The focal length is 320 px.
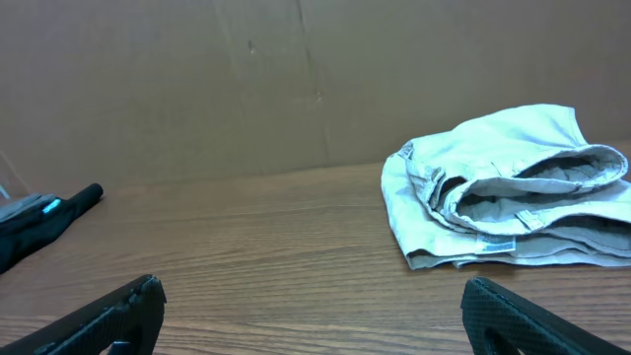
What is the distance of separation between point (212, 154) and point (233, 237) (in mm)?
263

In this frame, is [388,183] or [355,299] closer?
[355,299]

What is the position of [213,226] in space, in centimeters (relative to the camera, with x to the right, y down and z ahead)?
(-16.2, 8.2, 52.3)

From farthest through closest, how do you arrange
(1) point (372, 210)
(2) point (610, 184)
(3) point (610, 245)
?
(1) point (372, 210)
(2) point (610, 184)
(3) point (610, 245)

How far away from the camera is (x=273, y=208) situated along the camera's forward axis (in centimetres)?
53.9

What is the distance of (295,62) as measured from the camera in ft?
1.879

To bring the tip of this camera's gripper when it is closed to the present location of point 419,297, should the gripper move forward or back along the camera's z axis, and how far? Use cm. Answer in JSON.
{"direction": "forward", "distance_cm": 22.3}

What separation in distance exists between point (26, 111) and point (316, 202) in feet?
2.319

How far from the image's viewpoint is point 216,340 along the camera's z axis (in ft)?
1.036

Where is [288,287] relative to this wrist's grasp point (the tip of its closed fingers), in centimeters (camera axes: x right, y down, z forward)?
(-2.8, 9.2, 27.0)

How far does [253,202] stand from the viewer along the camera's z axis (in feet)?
1.873

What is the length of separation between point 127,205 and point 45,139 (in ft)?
0.947

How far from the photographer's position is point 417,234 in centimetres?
35.9

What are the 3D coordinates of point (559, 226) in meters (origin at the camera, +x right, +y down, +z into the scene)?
(0.250, 0.051, 0.320)

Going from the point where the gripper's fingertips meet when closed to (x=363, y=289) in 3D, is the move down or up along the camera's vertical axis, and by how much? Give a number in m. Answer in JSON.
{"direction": "down", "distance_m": 0.086}

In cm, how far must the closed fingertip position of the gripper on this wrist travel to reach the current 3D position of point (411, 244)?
27.6

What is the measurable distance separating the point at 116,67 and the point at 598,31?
0.837 metres

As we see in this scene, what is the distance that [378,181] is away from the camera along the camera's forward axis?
55.4cm

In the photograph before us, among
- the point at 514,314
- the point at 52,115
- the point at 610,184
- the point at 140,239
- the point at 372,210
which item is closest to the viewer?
the point at 514,314

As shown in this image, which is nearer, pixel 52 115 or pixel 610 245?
pixel 610 245

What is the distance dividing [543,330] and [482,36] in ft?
1.856

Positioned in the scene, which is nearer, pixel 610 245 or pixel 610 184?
pixel 610 245

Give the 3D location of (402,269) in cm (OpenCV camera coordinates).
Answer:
(10.1, 10.5, 35.7)

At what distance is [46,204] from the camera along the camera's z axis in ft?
2.221

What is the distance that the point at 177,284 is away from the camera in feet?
1.326

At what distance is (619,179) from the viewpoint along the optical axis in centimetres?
34.8

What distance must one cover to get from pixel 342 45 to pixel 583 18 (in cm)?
36.5
